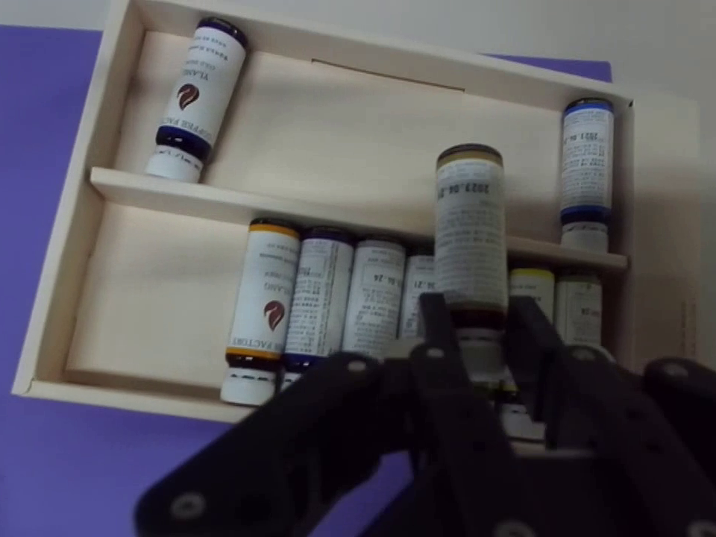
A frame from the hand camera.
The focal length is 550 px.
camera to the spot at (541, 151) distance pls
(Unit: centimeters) ~28.4 centimeters
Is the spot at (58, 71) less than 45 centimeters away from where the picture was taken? yep
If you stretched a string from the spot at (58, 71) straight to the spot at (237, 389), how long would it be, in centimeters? ~17.3 centimeters
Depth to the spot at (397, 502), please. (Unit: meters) ~0.086 meters
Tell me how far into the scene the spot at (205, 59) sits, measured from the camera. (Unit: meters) ~0.245 meters
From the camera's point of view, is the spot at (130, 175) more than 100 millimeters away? yep
